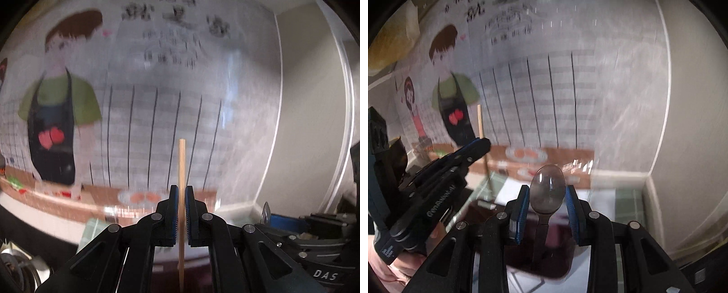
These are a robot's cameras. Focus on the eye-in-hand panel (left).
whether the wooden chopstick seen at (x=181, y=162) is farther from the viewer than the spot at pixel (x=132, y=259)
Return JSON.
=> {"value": true}
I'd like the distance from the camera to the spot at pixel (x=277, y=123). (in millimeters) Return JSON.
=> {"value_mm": 296}
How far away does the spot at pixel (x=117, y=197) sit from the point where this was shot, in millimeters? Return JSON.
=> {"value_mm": 265}
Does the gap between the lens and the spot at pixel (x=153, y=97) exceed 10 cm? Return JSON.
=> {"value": true}
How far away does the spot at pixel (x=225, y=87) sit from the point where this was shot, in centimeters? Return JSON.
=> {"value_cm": 24.2}
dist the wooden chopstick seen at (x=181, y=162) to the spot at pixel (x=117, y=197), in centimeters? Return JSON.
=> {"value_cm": 21.3}
